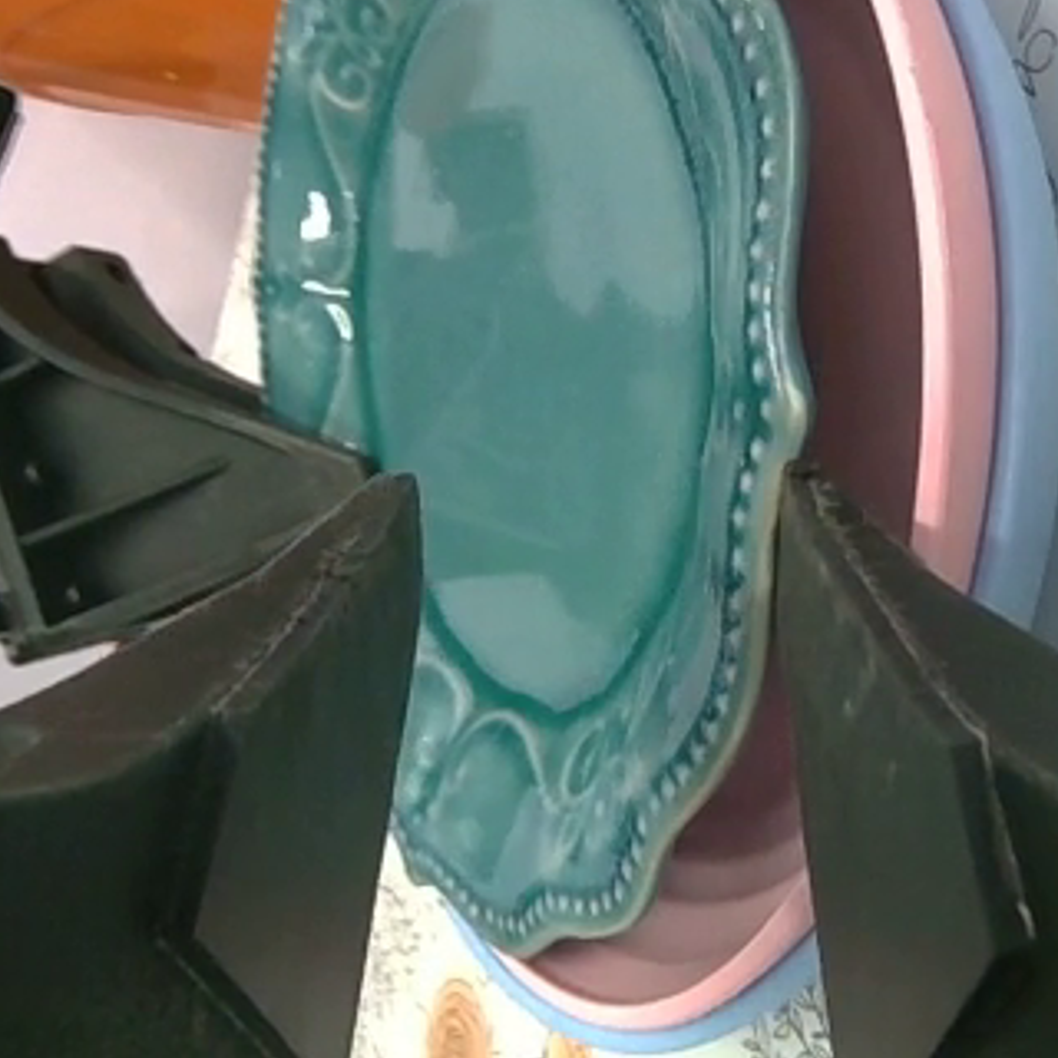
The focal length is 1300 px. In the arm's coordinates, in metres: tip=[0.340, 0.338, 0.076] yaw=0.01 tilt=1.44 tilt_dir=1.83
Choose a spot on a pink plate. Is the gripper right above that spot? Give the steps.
Pink plate: pixel (689, 967)
Going straight down, the gripper lands at: (713, 523)
Error right in the picture ≈ -0.030 m
Error up in the picture ≈ -0.049 m
Picture right, in the arm's axes = (cos(yaw), sin(yaw)) = (cos(0.01), sin(0.01)) = (1.000, 0.010)
Picture up, in the arm's axes = (-sin(yaw), cos(yaw)) = (-0.010, 1.000)
Move = error right × picture right + error up × picture up = -0.030 × (1.000, 0.010) + (-0.049) × (-0.010, 1.000) = (-0.030, -0.049) m
Goal = tip + move = (0.340, 0.338) + (-0.030, -0.049) = (0.310, 0.289) m
Length of the move = √((-0.030)² + (-0.049)²) = 0.057 m
Lined up (within 0.02 m)? 0.057 ≥ 0.02, so no
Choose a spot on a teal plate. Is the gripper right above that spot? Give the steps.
Teal plate: pixel (533, 150)
Going straight down, the gripper lands at: (713, 523)
Error right in the picture ≈ -0.059 m
Error up in the picture ≈ 0.086 m
Picture right, in the arm's axes = (cos(yaw), sin(yaw)) = (cos(0.01), sin(0.01)) = (1.000, 0.010)
Picture up, in the arm's axes = (-sin(yaw), cos(yaw)) = (-0.010, 1.000)
Move = error right × picture right + error up × picture up = -0.059 × (1.000, 0.010) + 0.086 × (-0.010, 1.000) = (-0.060, 0.085) m
Goal = tip + move = (0.340, 0.338) + (-0.060, 0.085) = (0.280, 0.423) m
Length of the move = √((-0.060)² + 0.085²) = 0.104 m
Lined up (within 0.02 m)? 0.104 ≥ 0.02, so no
